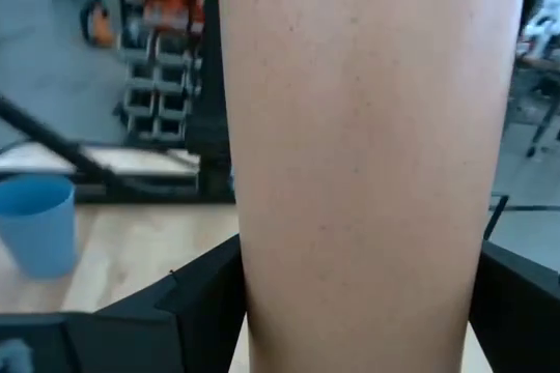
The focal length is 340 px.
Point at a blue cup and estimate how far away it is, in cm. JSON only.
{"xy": [19, 221], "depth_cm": 33.8}
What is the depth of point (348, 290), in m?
0.067
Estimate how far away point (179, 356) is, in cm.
6.1
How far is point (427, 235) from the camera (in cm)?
6.6
